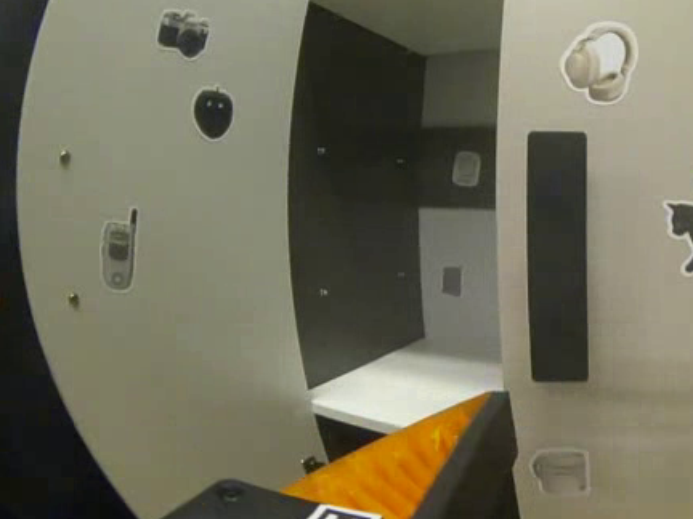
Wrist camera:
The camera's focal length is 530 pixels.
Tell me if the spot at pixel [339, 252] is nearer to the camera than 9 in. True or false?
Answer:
false
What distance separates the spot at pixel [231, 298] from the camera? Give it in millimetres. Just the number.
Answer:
453
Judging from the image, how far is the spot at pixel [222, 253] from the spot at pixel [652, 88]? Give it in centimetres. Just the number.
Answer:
36.7
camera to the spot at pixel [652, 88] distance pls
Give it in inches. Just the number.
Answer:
10.0
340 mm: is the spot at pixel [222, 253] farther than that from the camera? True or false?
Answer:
true
